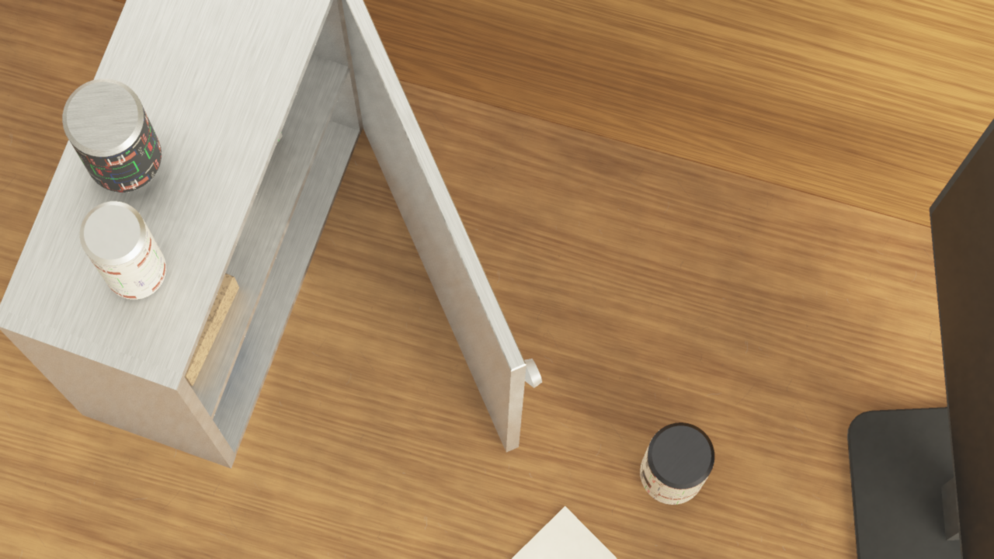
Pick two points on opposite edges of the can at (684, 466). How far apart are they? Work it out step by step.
True size: about 6.3 cm
Edges: (647, 448), (706, 478)
Size in pixels = sqrt((706 - 647)^2 + (478 - 448)^2) = 66 px
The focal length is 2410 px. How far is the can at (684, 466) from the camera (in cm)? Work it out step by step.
Distance from the camera = focal length * true size / size in pixels = 2410 * 6.3 / 66 = 230.0 cm
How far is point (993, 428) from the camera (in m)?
2.163
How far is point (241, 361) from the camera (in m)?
2.486
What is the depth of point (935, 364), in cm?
250.4
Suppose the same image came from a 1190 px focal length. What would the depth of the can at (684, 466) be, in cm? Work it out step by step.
Distance from the camera = focal length * true size / size in pixels = 1190 * 6.3 / 66 = 113.6 cm
